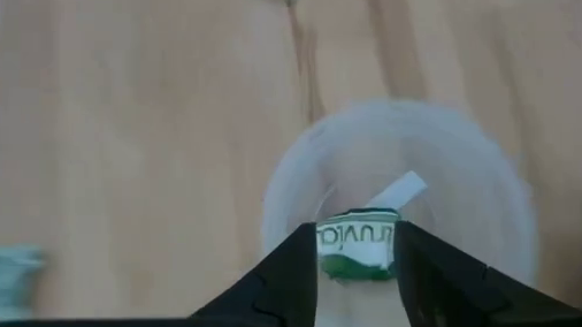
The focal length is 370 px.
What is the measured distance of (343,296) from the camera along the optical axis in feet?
0.600

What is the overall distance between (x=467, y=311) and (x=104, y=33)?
0.242m

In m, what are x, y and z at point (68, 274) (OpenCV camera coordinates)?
(-0.114, 0.057, 0.198)

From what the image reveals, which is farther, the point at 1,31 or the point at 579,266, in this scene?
the point at 1,31

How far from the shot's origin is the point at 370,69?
0.212 metres

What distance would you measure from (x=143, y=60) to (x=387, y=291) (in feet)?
0.613

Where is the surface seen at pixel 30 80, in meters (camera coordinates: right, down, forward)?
(-0.150, -0.048, 0.226)

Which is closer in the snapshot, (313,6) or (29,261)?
(29,261)

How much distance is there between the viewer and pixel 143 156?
0.690ft

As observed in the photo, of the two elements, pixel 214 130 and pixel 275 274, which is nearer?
pixel 275 274

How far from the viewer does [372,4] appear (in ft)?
0.728

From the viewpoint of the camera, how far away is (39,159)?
21.4cm

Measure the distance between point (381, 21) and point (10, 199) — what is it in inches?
9.01

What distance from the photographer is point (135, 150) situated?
0.211 m

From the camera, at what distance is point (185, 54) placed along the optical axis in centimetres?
22.3

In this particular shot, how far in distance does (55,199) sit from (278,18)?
0.160 m

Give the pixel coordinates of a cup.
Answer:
[401,204]

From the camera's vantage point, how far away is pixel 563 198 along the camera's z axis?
0.186 m
